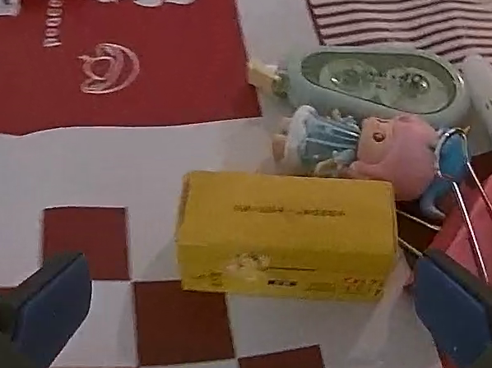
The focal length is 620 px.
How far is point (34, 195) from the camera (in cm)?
22.9
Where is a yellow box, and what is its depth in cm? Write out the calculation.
Position in the image: (252, 233)
Edge pixels: (176, 228), (395, 242)
Span in the image = √((395 − 176)² + (242 − 228)²) = 219 px
True span ≈ 6.9 cm
Depth = focal length × true span / span in the image = 620 × 6.9 / 219 = 19.5 cm
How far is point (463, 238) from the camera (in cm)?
19.7
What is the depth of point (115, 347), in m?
0.188
